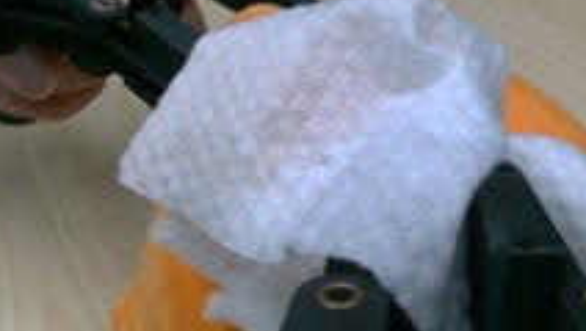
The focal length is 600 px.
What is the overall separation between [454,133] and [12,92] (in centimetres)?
17.4

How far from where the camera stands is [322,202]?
0.086 meters

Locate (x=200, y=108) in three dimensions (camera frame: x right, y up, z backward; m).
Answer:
(-0.014, 0.009, -0.093)

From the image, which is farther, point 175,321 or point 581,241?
point 175,321

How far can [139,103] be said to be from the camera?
0.333 meters

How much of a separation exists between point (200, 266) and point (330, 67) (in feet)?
0.142

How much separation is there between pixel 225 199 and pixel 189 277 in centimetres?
3.0

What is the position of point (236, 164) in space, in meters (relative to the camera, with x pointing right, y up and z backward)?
(-0.008, 0.000, -0.090)

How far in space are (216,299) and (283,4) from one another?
0.337 ft

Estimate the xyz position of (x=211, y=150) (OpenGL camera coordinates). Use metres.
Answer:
(-0.012, 0.002, -0.092)

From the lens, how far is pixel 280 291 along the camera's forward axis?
99mm

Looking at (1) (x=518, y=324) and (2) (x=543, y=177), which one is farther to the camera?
(2) (x=543, y=177)

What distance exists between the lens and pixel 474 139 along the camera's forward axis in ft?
0.282

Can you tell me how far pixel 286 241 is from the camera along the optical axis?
0.088 meters

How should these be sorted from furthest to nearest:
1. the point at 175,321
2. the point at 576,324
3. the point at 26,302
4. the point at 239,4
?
1. the point at 26,302
2. the point at 239,4
3. the point at 175,321
4. the point at 576,324

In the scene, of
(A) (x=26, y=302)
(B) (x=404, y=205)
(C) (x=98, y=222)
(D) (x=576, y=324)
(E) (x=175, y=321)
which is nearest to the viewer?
(D) (x=576, y=324)

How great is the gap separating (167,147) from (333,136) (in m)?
0.026

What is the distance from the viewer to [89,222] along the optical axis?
264mm

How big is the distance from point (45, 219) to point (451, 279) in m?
0.221

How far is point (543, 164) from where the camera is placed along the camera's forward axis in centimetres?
9.7

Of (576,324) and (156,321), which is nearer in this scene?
(576,324)

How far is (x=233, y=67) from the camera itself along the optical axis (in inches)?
3.58

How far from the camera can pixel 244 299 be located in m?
0.105
